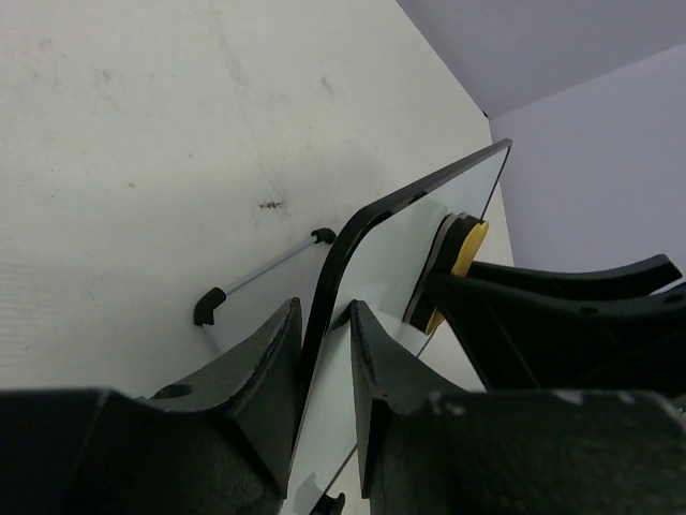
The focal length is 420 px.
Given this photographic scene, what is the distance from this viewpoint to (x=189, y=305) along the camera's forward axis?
249mm

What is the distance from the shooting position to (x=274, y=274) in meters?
0.312

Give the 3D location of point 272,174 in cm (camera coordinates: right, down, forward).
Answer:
(-5.4, -6.9, 33.3)

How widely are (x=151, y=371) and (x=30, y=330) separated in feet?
0.197

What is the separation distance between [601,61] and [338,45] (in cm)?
65.8

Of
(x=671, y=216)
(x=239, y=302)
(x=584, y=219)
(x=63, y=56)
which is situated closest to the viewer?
(x=63, y=56)

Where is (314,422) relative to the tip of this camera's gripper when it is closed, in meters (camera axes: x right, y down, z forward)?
(-0.005, 0.045, 0.014)

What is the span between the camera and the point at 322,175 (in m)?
0.386

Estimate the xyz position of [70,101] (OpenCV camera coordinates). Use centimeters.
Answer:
(-14.1, -8.4, 21.7)

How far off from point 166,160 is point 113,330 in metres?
0.108

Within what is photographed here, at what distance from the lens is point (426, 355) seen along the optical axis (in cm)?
47.3

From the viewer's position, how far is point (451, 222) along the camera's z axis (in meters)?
0.230

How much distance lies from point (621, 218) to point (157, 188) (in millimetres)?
862

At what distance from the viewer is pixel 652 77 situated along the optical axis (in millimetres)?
818

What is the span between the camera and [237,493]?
65 millimetres

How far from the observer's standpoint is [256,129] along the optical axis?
0.329 meters

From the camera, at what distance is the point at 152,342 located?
226mm

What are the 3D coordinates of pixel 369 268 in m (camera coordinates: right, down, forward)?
(0.010, 0.002, 0.147)

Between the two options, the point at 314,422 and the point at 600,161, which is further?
the point at 600,161

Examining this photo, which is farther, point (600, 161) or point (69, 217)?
point (600, 161)

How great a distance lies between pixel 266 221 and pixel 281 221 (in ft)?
0.054

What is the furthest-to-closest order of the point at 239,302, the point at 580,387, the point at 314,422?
the point at 239,302, the point at 580,387, the point at 314,422

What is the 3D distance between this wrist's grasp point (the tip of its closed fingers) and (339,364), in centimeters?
2.4

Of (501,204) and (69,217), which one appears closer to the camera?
(69,217)

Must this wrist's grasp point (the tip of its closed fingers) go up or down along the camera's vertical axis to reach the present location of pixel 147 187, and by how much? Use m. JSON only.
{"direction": "up", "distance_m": 0.060}

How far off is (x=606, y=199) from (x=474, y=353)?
778 mm

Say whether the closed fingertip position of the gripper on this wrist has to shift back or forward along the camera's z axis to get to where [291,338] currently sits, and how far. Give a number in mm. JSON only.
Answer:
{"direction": "back", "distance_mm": 31}
